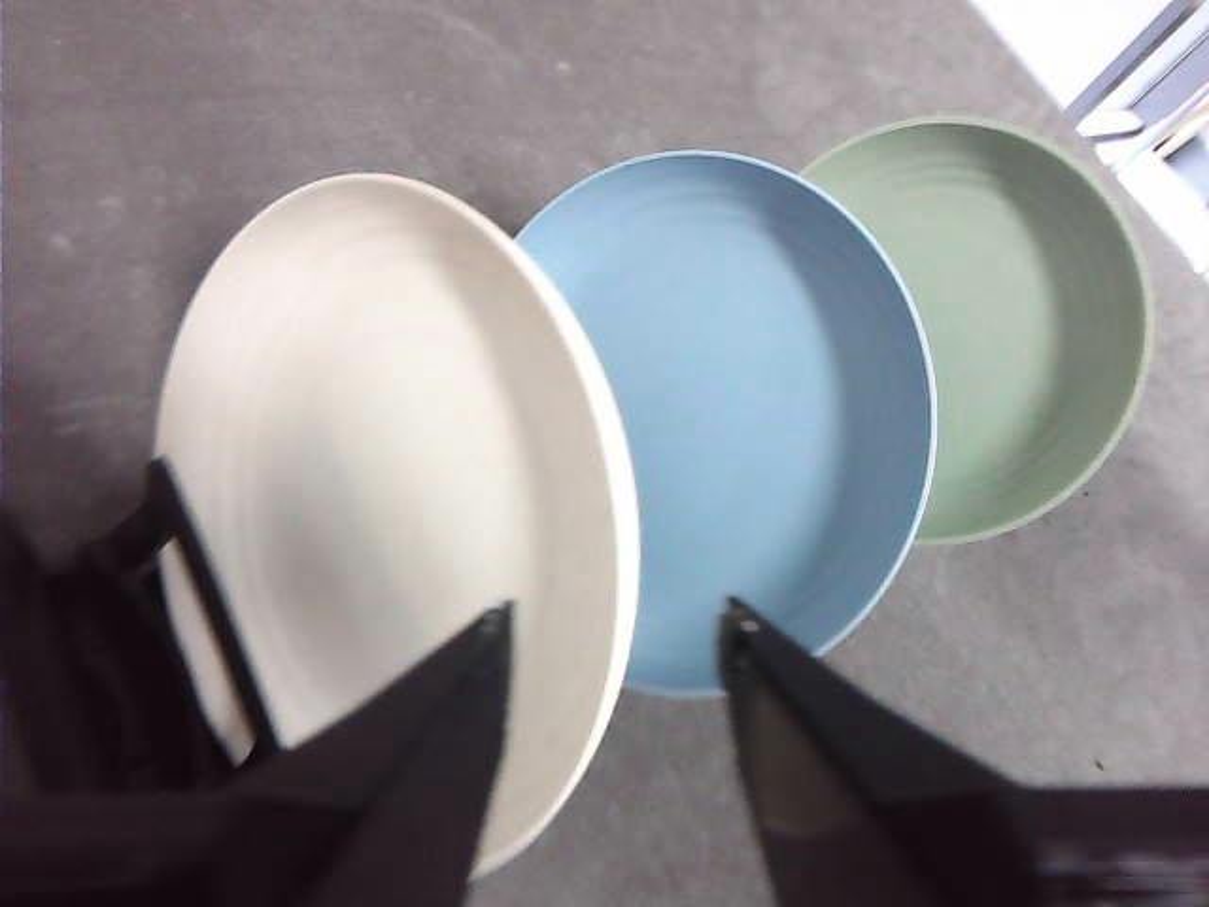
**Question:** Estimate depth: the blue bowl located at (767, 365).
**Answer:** 324 millimetres.

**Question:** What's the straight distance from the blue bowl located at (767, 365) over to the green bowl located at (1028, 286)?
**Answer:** 151 millimetres.

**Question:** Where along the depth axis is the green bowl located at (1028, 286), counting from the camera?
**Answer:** 390 millimetres.

